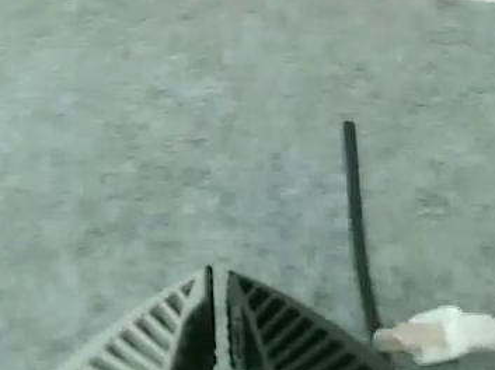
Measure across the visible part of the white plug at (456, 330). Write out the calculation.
Real span ≈ 1.4 cm
Endpoints: (450, 306), (462, 355)
Apparent span = √((462 − 450)² + (355 − 306)²) = 50 px
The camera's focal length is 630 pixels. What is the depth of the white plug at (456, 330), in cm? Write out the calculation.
Distance = focal length × real span ÷ apparent span = 630 × 1.4 ÷ 50 = 17.6 cm
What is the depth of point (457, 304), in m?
0.217
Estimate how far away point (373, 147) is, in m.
0.272
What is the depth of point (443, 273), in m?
0.226
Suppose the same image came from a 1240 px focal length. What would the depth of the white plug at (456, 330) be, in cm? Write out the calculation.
Distance = focal length × real span ÷ apparent span = 1240 × 1.4 ÷ 50 = 34.7 cm
